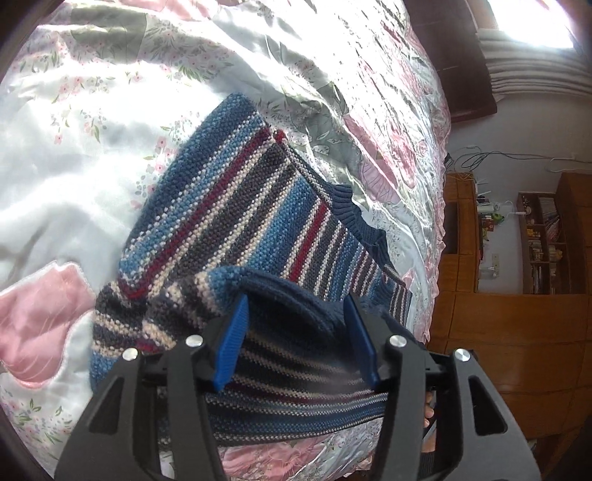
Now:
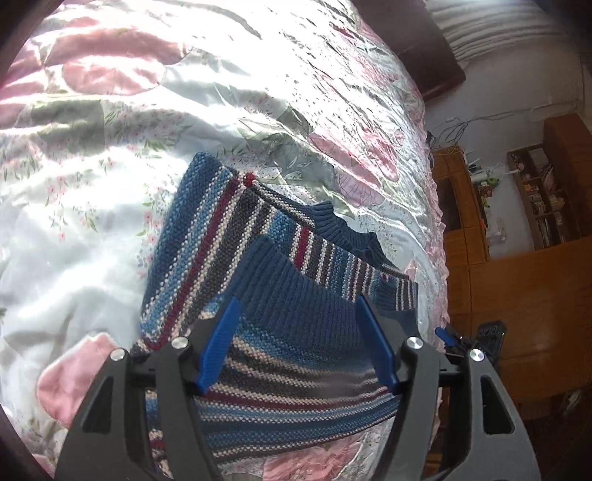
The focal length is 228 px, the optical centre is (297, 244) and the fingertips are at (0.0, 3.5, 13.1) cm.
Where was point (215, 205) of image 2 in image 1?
[239, 150]
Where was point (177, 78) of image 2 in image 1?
[230, 20]
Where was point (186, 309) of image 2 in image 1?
[178, 257]
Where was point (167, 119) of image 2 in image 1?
[211, 50]
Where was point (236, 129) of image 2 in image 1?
[278, 83]
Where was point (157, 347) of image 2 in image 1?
[133, 296]
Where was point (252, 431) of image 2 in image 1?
[221, 417]
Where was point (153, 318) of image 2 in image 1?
[137, 256]
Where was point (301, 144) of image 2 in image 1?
[336, 120]
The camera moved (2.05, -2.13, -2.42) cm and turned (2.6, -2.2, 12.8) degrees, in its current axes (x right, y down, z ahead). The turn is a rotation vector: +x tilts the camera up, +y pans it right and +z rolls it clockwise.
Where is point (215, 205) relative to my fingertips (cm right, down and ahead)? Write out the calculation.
Match in image 1: (239, 150)
Lens distortion: too large to triangulate
Depth by eye ≈ 19.9 cm
Right of the camera ≈ -7.6 cm
Down from the camera ≈ -3.5 cm
Offset = (right, down, depth) - fingertips = (-7.6, -3.5, 19.9) - (0.0, 3.5, 13.1) = (-7.6, -7.0, 6.8) cm
Between the fingers? no
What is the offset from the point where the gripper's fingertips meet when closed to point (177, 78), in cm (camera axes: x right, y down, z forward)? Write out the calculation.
Match in image 1: (230, 20)
Lens distortion: too large to triangulate
Depth by eye ≈ 17.7 cm
Right of the camera ≈ -13.4 cm
Down from the camera ≈ -18.5 cm
Offset = (right, down, depth) - fingertips = (-13.4, -18.5, 17.7) - (0.0, 3.5, 13.1) = (-13.4, -22.0, 4.6) cm
Between the fingers? no
